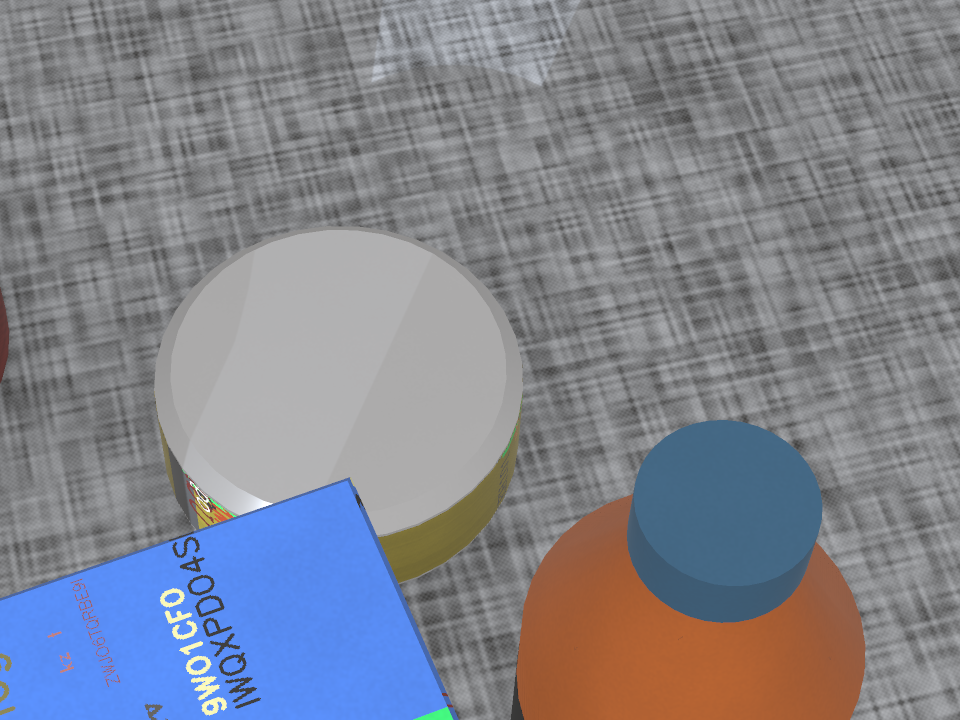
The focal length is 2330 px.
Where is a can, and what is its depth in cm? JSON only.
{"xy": [344, 388], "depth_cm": 53.2}
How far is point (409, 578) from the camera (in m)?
0.540
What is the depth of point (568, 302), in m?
0.589
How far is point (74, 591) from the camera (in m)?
0.307
